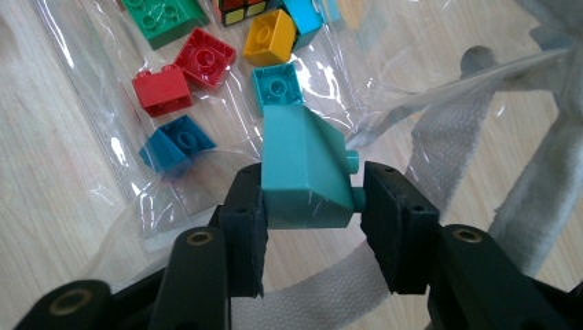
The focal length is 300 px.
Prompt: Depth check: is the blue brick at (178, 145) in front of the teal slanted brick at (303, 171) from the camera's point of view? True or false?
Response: false

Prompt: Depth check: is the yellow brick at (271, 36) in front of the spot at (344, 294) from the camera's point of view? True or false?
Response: false

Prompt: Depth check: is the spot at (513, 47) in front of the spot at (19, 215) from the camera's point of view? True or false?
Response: false

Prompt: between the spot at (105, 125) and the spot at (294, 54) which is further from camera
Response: the spot at (294, 54)

